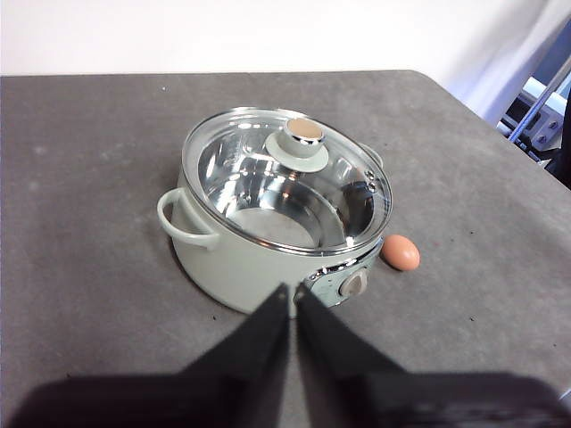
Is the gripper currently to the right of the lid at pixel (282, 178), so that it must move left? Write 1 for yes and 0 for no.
1

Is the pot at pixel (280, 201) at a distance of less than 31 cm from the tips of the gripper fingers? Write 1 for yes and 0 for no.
0

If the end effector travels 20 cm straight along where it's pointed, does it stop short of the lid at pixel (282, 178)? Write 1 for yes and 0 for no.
1

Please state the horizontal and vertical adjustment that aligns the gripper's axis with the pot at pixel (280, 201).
left by 1.6 cm; down by 10.9 cm

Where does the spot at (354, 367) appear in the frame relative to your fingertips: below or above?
below

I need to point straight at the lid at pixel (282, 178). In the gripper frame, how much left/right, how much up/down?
left by 1.3 cm; down by 7.4 cm

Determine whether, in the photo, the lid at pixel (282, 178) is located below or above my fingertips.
above

